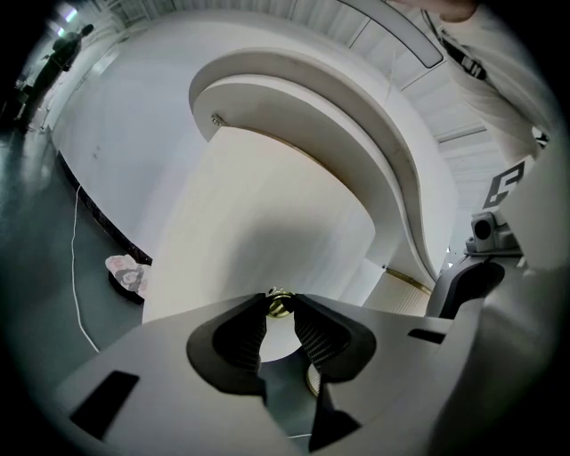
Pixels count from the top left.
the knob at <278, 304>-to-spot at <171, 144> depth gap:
443 mm
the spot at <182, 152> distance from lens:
566 mm
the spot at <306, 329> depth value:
82 mm
